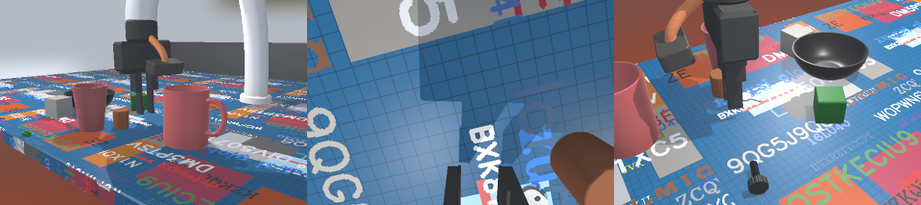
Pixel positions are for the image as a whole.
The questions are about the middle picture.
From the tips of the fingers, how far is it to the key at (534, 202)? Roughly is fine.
Approx. 5 centimetres
